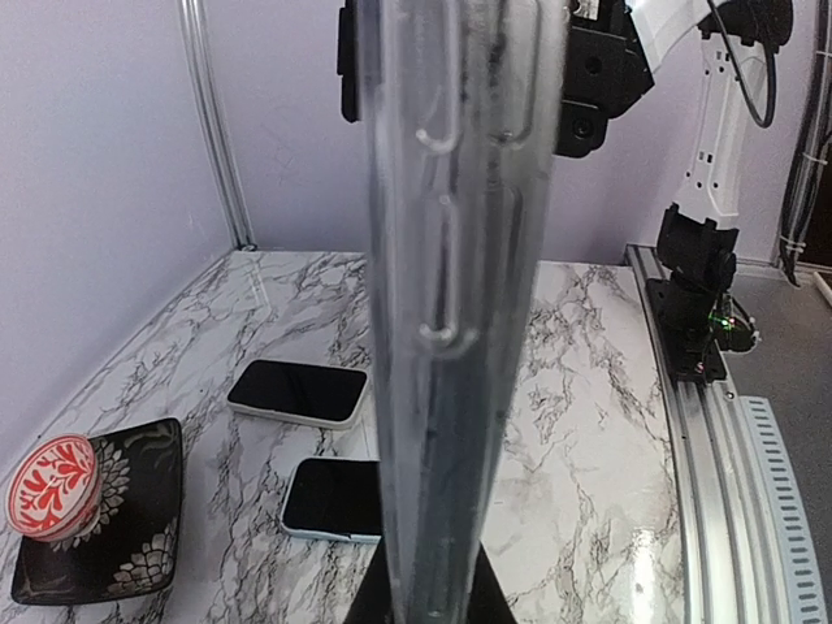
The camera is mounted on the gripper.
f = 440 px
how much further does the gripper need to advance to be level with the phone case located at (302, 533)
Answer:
About 14.7 cm, forward only.
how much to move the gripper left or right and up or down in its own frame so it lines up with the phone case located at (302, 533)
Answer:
You'd move 9.6 cm to the left and 19.1 cm down.
